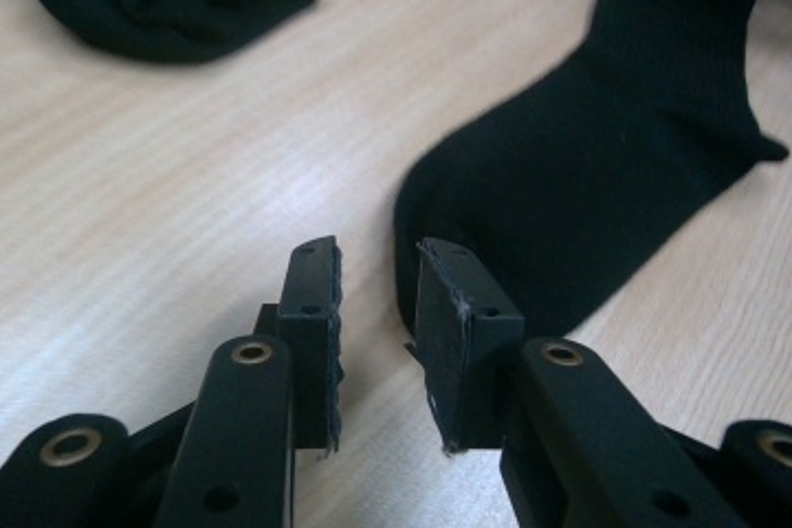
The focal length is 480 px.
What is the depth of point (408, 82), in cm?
18.5
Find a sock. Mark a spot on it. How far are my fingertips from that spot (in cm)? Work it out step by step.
Where the fingertips would meet: at (375, 296), depth ≈ 11.4 cm
Sock: at (568, 181), depth ≈ 17.0 cm
Ahead = object depth - fingertip depth = 17.0 - 11.4 = 5.6 cm
Right of the fingertips ≈ 7.4 cm
Down from the fingertips ≈ -3.7 cm
Distance = sqrt(ahead^2 + right^2 + down^2) = sqrt(5.6^2 + 7.4^2 + (-3.7)^2) = 10.0 cm
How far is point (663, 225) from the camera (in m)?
0.17
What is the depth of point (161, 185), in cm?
14.5
